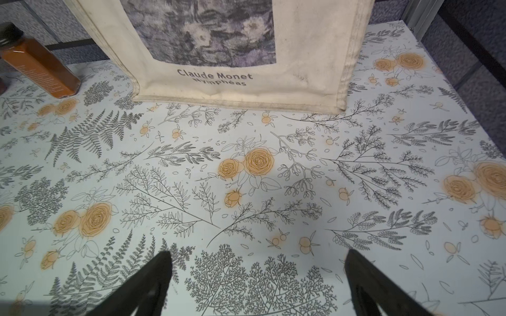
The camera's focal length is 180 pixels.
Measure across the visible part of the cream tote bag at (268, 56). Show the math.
Physical span: about 35.1 cm
Edge pixels: (109, 56), (357, 56)
Span in the image = 357 - 109 = 248 px
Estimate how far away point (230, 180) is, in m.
0.22
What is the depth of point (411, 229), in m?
0.18
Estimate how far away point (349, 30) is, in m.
0.19
